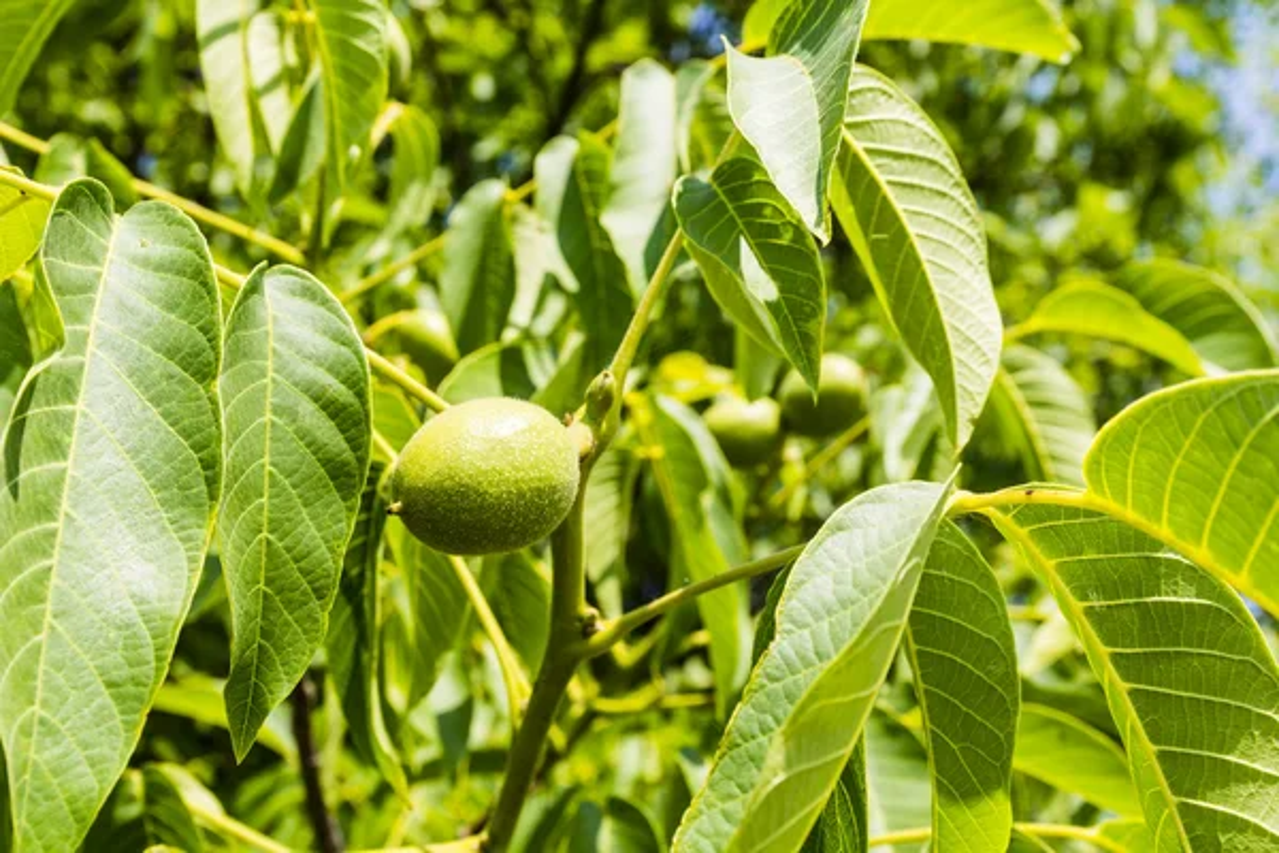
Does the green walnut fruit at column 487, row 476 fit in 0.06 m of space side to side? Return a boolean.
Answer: True
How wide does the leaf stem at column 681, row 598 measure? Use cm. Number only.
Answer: 0.4
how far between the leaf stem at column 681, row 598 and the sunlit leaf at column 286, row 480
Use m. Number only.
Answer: 0.107
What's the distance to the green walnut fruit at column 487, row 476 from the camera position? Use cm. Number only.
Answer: 44.0
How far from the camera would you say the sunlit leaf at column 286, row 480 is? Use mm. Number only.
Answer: 418
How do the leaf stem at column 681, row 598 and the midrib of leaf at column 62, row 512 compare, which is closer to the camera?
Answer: midrib of leaf
